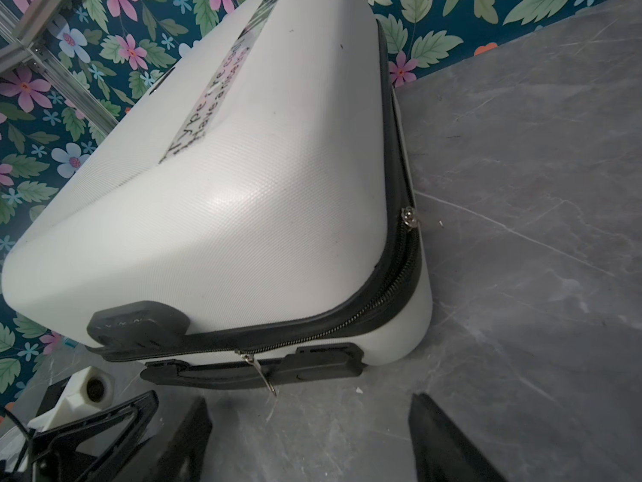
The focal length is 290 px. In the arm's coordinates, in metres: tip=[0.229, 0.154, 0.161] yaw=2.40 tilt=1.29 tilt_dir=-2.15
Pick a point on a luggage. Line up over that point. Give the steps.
Luggage: at (223, 256)
Spot straight below the gripper: (419, 478)
Error right in the picture ≈ -0.027 m
Error up in the picture ≈ 0.056 m
Picture right, in the arm's axes = (cos(yaw), sin(yaw)) = (cos(2.40), sin(2.40)) = (-0.737, 0.675)
Picture up, in the arm's axes = (-sin(yaw), cos(yaw)) = (-0.675, -0.737)
Move = error right · picture right + error up · picture up = -0.027 · (-0.737, 0.675) + 0.056 · (-0.675, -0.737) = (-0.018, -0.059) m
New position = tip + move = (0.229, 0.154) + (-0.018, -0.059) = (0.211, 0.095) m
Length of the move = √((-0.018)² + (-0.059)²) = 0.062 m
Already lined up (within 0.02 m)? 0.062 ≥ 0.02, so no
